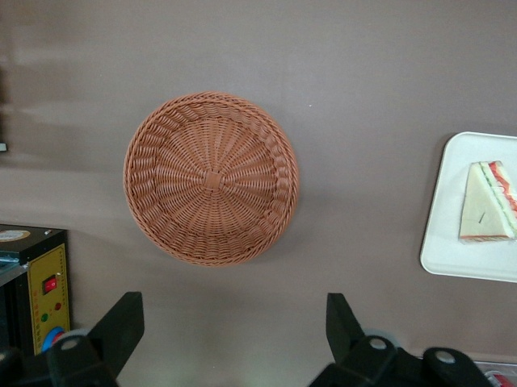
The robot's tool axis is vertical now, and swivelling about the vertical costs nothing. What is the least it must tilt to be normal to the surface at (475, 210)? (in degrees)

47 degrees.

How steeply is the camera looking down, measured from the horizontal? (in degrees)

79 degrees.

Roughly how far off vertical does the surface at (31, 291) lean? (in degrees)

3 degrees.

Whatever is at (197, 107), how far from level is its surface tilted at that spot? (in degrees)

60 degrees.

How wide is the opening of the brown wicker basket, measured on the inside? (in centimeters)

27.5 cm.

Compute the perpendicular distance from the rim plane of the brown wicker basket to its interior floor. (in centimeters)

4.7 cm.

